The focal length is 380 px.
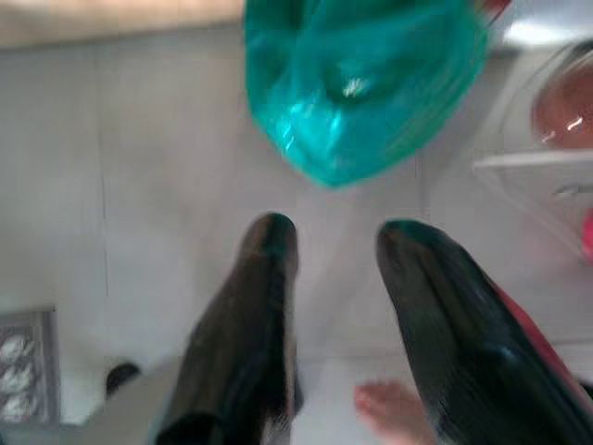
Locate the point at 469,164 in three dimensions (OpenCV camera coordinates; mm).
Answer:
(267, -79, 577)

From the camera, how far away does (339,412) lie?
22.62 inches

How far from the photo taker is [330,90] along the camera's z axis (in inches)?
13.55

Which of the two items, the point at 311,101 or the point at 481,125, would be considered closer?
the point at 311,101

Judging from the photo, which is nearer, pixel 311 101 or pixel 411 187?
pixel 311 101

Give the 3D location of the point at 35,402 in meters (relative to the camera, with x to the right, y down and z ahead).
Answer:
(-0.454, 0.325, 0.641)

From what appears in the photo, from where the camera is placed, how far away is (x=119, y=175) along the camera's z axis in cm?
66.2

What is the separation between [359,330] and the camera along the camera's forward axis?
0.578 metres

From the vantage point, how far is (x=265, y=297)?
6.3 centimetres

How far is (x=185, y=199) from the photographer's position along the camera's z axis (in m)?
0.638

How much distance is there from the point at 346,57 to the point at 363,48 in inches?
0.65

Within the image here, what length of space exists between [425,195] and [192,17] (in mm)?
502

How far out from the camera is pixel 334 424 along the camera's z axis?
1.884 feet

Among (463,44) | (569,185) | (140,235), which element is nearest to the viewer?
(463,44)

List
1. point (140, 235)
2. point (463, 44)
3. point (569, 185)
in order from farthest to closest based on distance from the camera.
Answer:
1. point (140, 235)
2. point (569, 185)
3. point (463, 44)

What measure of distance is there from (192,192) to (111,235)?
0.167 m

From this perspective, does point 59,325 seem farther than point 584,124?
Yes

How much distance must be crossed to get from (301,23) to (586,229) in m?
0.497

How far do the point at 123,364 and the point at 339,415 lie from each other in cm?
36.7

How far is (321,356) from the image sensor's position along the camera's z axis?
1.919 feet

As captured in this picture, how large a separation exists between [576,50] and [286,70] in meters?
0.482

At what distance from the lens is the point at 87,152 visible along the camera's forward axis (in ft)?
2.234

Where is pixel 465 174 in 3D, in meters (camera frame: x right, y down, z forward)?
(0.262, -0.063, 0.577)
